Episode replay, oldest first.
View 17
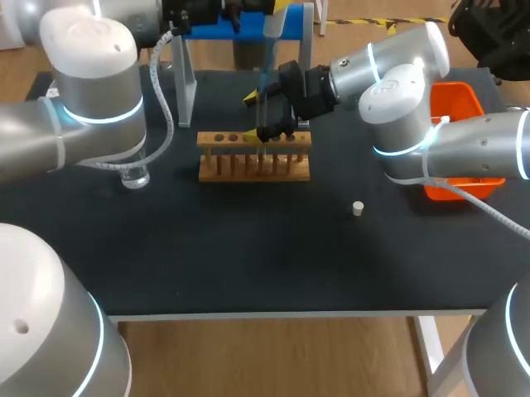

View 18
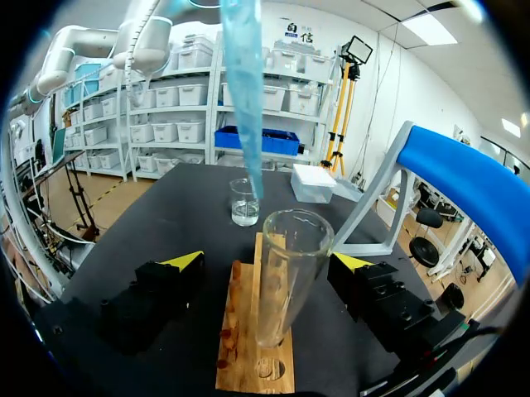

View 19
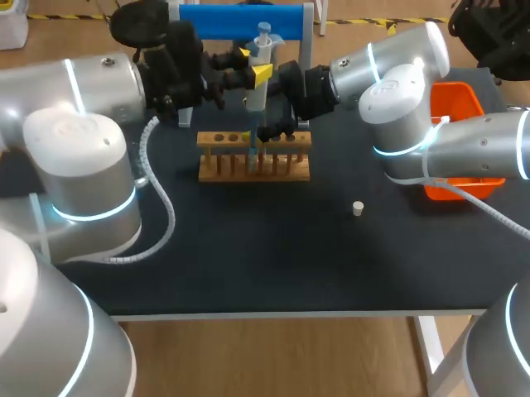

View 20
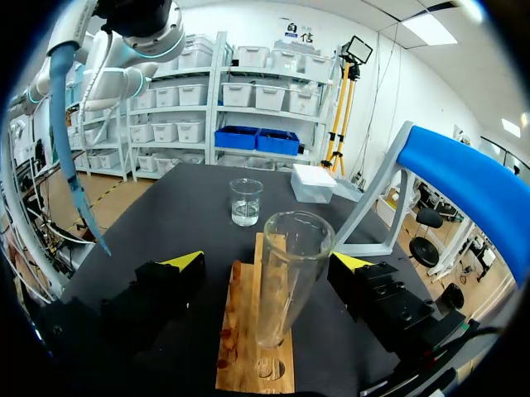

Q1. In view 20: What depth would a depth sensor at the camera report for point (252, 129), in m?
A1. 2.07

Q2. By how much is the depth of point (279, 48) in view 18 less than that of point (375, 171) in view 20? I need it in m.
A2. 0.81

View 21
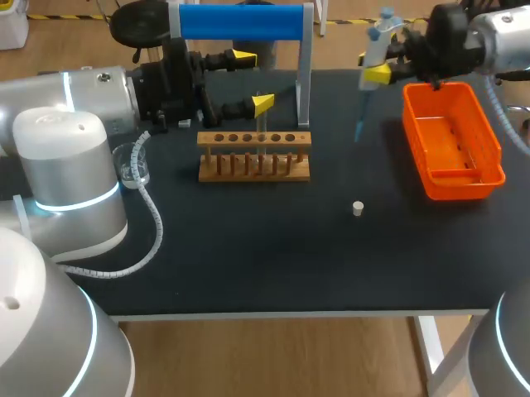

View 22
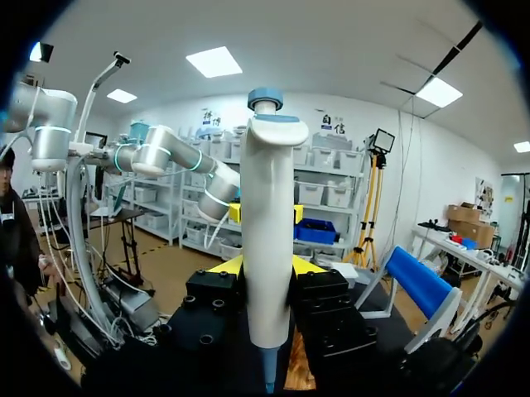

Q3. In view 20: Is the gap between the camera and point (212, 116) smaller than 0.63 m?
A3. Nope

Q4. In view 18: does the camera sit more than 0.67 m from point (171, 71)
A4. Yep

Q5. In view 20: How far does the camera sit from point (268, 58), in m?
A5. 1.43

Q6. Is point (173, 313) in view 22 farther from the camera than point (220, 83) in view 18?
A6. Nope

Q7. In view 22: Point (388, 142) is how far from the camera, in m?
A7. 1.48

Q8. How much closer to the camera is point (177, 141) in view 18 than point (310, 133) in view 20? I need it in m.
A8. 0.37

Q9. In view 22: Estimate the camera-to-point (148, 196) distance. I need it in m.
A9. 2.65

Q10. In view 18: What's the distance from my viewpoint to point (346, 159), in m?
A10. 2.31

